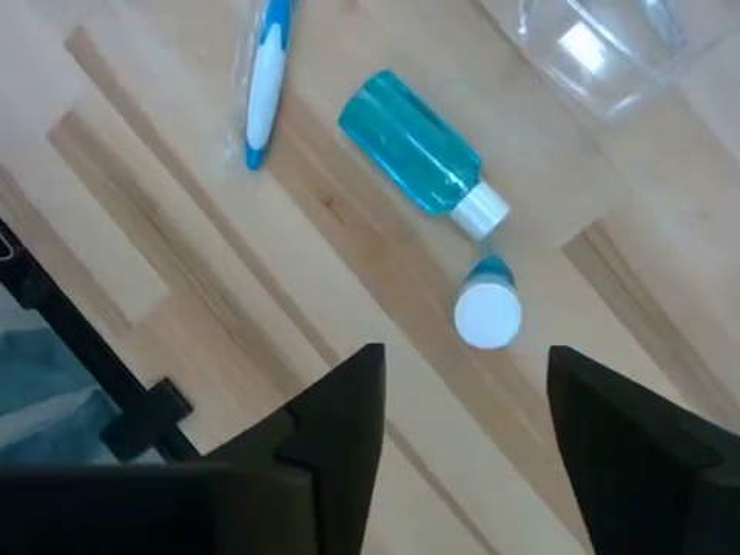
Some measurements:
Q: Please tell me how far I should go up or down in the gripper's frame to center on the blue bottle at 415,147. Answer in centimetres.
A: Up by 3.1 centimetres.
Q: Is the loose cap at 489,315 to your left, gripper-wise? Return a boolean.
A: False
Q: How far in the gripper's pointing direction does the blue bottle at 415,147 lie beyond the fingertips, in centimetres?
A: About 14.1 centimetres.
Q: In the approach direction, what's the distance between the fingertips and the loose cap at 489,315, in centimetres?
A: About 5.3 centimetres.
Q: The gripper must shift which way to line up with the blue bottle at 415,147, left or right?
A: Left.
